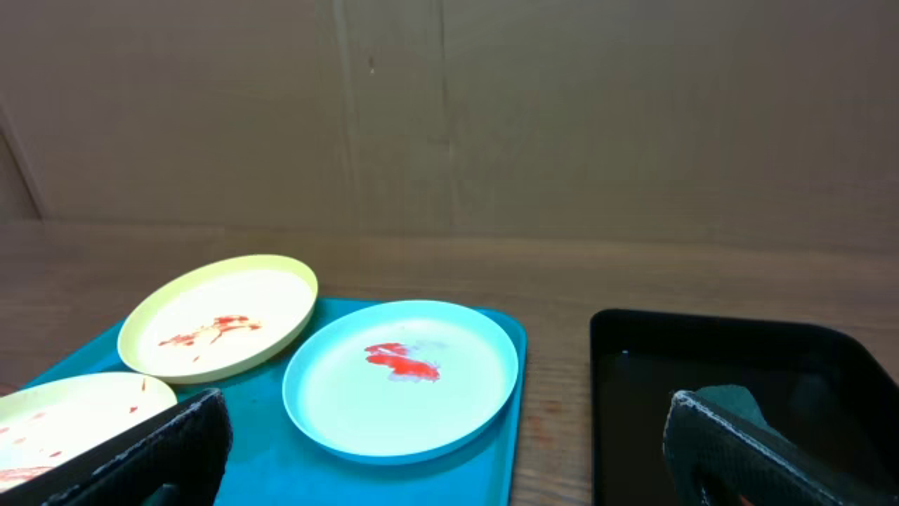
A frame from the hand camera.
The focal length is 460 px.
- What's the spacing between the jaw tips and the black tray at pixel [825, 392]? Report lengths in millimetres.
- 375 millimetres
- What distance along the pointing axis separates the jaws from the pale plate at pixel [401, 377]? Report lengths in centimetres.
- 22.9 centimetres
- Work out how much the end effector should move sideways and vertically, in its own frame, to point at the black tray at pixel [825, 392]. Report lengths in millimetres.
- 279 millimetres to the right; 162 millimetres down
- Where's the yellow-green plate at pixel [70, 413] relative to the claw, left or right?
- left
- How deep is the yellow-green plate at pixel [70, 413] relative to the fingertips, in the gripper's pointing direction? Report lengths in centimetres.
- 19.9 centimetres
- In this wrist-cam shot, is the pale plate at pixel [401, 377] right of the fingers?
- no
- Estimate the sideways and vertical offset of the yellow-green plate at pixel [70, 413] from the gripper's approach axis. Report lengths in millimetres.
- 299 millimetres to the left; 196 millimetres down
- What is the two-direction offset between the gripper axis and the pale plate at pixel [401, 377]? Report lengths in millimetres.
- 38 millimetres to the left; 181 millimetres down
